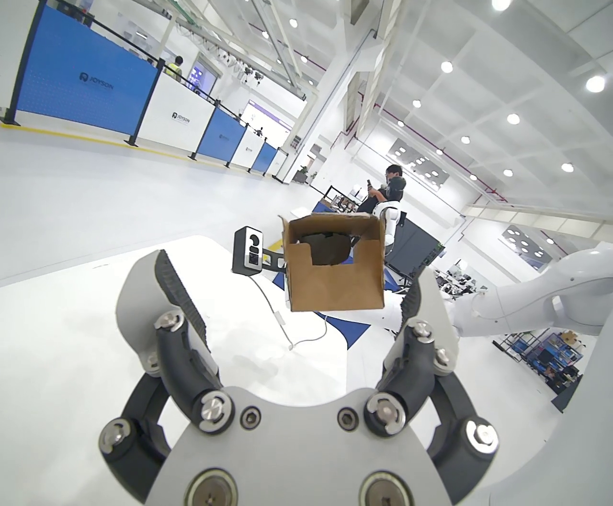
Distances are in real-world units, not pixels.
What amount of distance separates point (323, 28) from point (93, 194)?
5488 millimetres

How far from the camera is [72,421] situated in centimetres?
23.4

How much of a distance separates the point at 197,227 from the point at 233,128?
331.5 centimetres

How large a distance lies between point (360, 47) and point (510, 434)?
6.575 meters

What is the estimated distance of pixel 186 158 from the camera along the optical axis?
13.078 ft

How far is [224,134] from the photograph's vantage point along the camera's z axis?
177.03 inches

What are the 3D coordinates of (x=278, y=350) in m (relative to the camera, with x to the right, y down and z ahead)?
(-0.047, 0.211, 0.524)

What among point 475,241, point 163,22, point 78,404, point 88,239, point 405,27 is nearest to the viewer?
point 78,404

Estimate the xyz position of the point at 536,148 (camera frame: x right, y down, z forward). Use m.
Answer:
(4.381, -2.044, 3.853)

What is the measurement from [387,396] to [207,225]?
2.618m

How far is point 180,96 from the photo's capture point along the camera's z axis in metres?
3.194

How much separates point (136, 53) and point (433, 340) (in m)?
3.710

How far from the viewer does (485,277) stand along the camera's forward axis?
20.279 ft

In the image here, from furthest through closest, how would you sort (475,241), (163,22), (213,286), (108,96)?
1. (475,241)
2. (163,22)
3. (108,96)
4. (213,286)

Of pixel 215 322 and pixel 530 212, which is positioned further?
pixel 530 212

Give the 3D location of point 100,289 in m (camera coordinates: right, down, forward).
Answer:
(-0.351, 0.054, 0.391)

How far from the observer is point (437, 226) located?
672.2 centimetres

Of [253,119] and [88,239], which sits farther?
[253,119]

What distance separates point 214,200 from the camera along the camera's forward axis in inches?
124.47

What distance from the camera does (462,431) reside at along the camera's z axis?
6.3cm

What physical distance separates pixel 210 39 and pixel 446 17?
15.853 feet

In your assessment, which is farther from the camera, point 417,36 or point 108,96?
point 417,36

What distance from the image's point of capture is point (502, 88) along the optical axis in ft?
10.893
